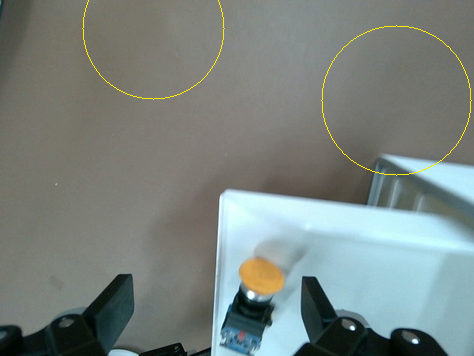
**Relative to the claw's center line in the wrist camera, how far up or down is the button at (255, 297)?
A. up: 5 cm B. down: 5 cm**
B. down: 5 cm

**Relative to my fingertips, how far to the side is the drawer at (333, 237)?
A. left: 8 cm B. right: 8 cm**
B. right: 8 cm

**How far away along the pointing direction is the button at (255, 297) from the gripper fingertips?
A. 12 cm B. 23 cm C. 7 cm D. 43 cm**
C. 7 cm

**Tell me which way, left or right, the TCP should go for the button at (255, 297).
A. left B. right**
B. right

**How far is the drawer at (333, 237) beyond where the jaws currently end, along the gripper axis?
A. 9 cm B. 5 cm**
B. 5 cm

